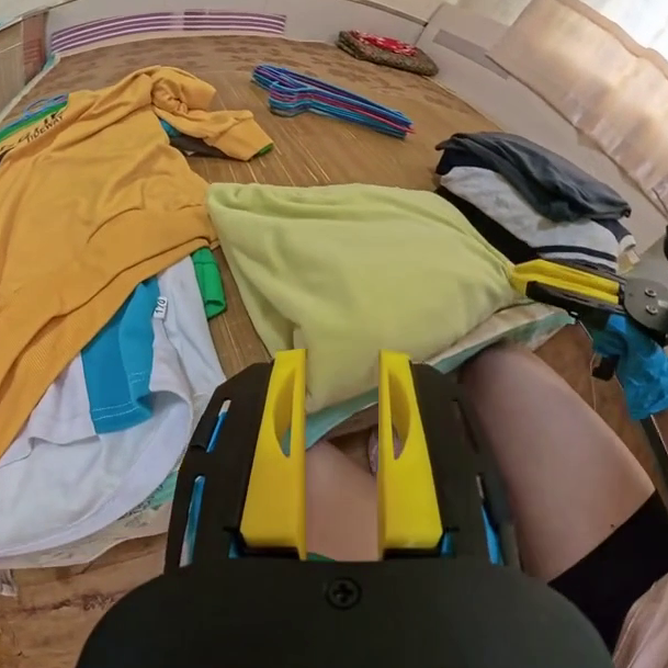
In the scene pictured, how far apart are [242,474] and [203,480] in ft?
0.039

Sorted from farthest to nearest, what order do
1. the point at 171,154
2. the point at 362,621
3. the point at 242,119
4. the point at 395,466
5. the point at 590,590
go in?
1. the point at 242,119
2. the point at 171,154
3. the point at 590,590
4. the point at 395,466
5. the point at 362,621

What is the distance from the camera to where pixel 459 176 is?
484mm

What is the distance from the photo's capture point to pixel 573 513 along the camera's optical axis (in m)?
0.219

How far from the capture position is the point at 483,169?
462mm

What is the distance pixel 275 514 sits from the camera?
0.209 feet

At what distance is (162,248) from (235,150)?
25.4 centimetres

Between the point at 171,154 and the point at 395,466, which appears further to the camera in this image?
the point at 171,154

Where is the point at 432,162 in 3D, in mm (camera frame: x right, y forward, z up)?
(227, 650, 411)

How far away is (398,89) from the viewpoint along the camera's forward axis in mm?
1078

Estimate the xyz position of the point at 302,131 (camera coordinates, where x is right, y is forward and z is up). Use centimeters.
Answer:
(-7.1, 55.9, 41.5)

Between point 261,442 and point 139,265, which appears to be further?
point 139,265

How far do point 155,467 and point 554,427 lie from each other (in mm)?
385

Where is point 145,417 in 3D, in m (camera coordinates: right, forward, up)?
(-0.146, 0.208, -0.061)

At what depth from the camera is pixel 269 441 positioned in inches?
3.22

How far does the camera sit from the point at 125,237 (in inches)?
9.84

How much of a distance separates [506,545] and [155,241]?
0.334 metres

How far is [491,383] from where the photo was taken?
0.332m

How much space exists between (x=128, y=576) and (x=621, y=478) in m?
0.957

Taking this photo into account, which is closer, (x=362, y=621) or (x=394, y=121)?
(x=362, y=621)

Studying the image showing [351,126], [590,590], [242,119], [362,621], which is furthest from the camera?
[351,126]

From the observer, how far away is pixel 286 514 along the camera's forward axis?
6.4 centimetres
